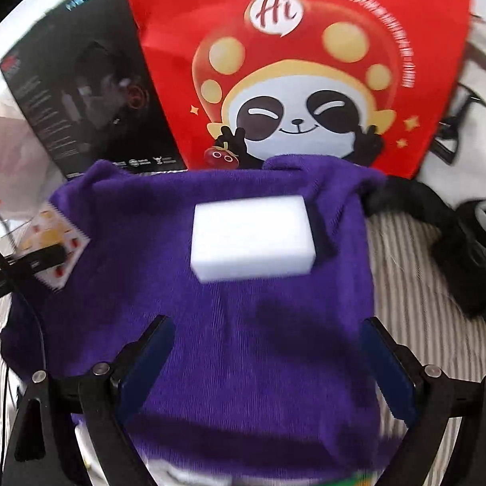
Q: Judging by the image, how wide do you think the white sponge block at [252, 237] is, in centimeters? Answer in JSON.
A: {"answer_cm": 5.7}
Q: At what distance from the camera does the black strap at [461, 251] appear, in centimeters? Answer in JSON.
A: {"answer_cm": 14.9}
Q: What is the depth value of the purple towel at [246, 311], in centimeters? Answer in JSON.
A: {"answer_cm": 16.7}
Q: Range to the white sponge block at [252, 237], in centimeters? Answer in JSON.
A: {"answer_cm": 16.0}
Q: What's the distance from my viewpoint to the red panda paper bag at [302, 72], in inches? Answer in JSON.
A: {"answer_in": 5.1}
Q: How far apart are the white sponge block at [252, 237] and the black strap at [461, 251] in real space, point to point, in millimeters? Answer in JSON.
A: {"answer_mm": 164}
